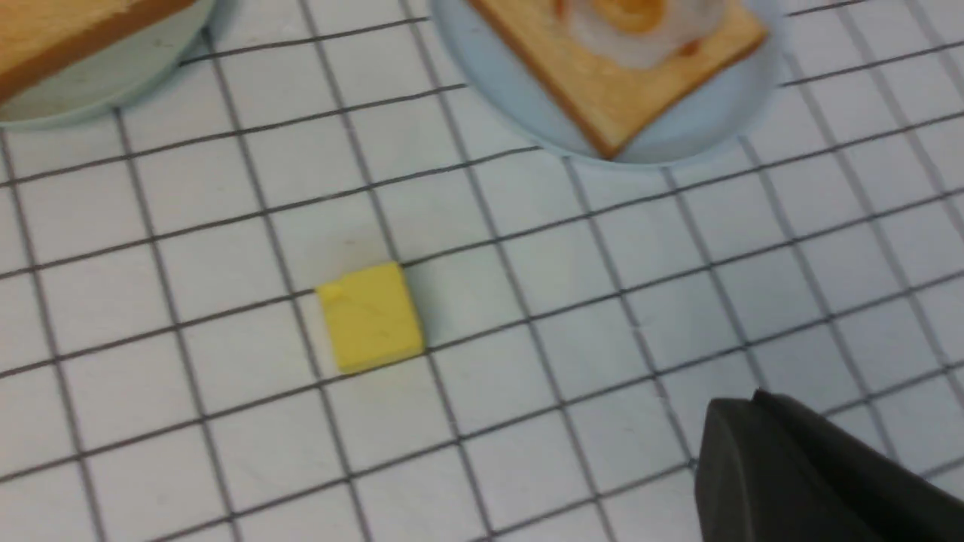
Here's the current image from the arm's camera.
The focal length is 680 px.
> What's the yellow cube's width? In centimeters, please.
3.5 cm, roughly.
> So how far away from us is the yellow cube in this picture? In centimeters, please.
Maybe 27.2 cm.
